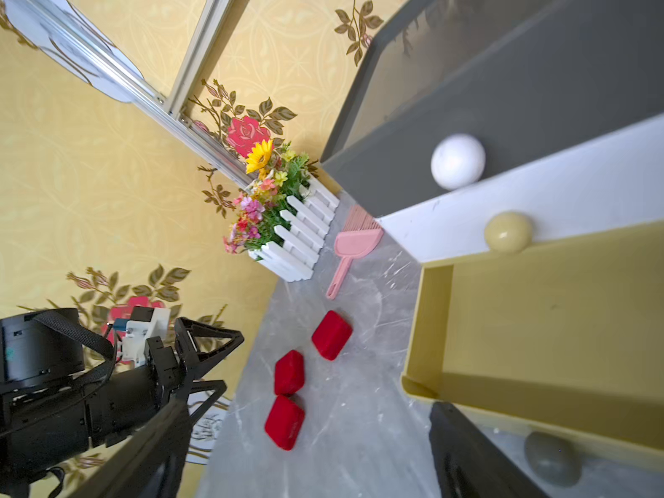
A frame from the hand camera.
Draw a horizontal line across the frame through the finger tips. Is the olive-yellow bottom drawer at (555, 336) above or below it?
above

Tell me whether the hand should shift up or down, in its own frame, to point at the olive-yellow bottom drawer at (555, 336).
down

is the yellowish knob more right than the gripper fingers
yes

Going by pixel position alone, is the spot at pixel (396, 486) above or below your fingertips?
below

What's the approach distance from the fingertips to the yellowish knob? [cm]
11.5

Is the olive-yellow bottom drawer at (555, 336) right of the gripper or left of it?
right

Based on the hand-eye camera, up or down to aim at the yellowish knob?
up

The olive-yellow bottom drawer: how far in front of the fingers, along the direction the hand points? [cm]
12.0

